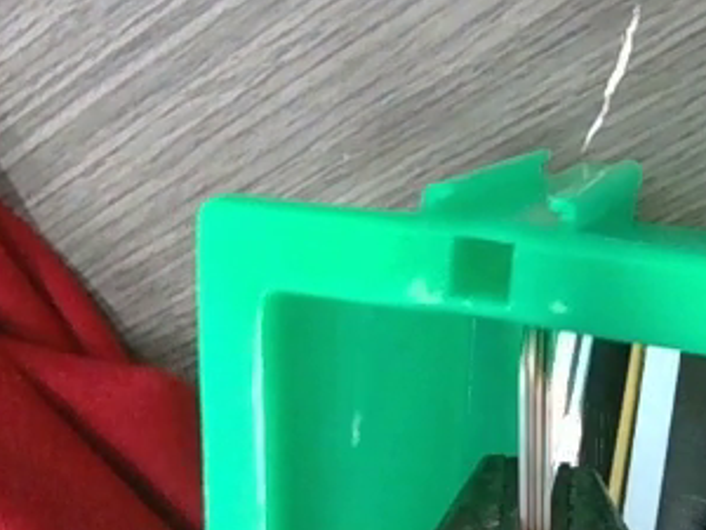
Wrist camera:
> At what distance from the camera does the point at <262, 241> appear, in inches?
5 inches
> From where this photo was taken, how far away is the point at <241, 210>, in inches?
5 inches
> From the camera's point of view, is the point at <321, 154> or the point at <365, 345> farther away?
the point at <321, 154>
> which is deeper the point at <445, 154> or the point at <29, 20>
the point at <29, 20>
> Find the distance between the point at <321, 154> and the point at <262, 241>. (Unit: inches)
3 inches
